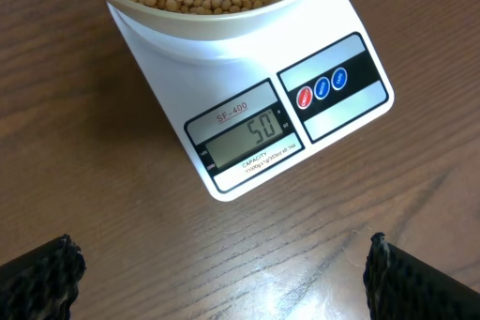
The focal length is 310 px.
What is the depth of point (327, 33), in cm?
21.6
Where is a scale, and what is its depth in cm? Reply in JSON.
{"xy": [266, 93], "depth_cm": 21.3}
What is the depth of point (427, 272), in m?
0.074
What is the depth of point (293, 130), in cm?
21.6
